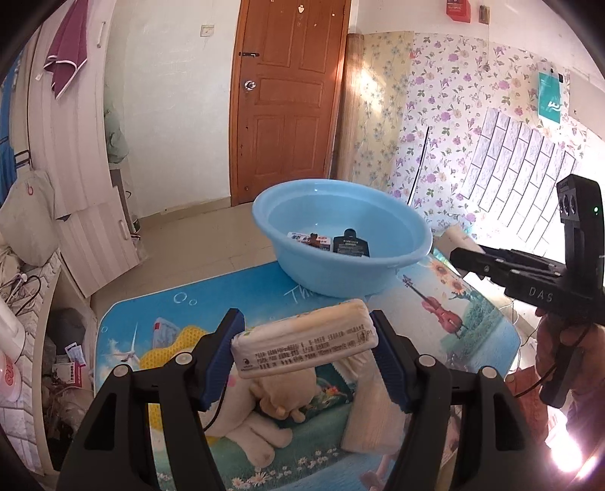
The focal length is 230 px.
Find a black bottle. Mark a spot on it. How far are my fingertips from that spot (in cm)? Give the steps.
Where the fingertips would meet: at (303, 312), depth ~ 13.1 cm
Black bottle: at (347, 244), depth ~ 37.2 cm
Forward = object depth - fingertip depth = 37.2 - 13.1 = 24.1 cm
Right of the fingertips ~ 7.2 cm
Down from the fingertips ~ -4.8 cm
Distance = sqrt(forward**2 + right**2 + down**2) = sqrt(24.1**2 + 7.2**2 + (-4.8)**2) = 25.6 cm
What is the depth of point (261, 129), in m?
1.443
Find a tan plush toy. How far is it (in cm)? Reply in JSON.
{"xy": [282, 394], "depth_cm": 14.4}
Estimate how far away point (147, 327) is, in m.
0.233
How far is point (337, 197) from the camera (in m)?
0.421
